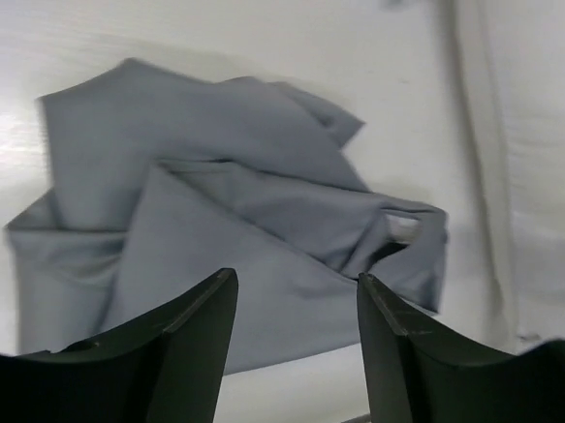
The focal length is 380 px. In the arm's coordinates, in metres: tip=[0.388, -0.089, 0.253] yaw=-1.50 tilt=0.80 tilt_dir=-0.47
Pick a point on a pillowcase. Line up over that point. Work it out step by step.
Pillowcase: pixel (242, 203)
Going straight down, the gripper lands at: (189, 207)
Error right in the picture ≈ 0.052 m
Error up in the picture ≈ -0.001 m
Picture right, in the arm's axes = (cos(yaw), sin(yaw)) = (cos(-1.50), sin(-1.50)) = (0.071, -0.997)
Picture up, in the arm's axes = (-sin(yaw), cos(yaw)) = (0.997, 0.071)
Move = error right × picture right + error up × picture up = 0.052 × (0.071, -0.997) + (-0.001) × (0.997, 0.071) = (0.003, -0.052) m
New position = tip + move = (0.388, -0.089) + (0.003, -0.052) = (0.391, -0.141) m
Length of the move = √(0.003² + (-0.052)²) = 0.052 m
Lined up already (within 0.02 m)? 0.052 ≥ 0.02, so no
